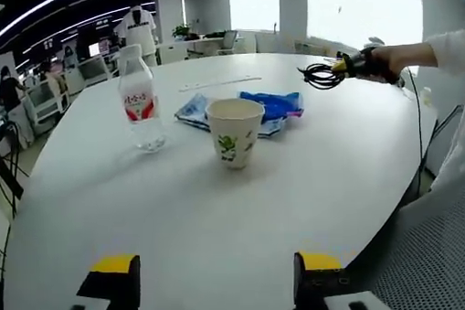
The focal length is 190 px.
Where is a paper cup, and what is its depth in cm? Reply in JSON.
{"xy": [238, 131], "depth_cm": 22.3}
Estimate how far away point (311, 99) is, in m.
0.468
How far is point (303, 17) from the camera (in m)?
2.041
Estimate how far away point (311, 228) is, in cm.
19.1
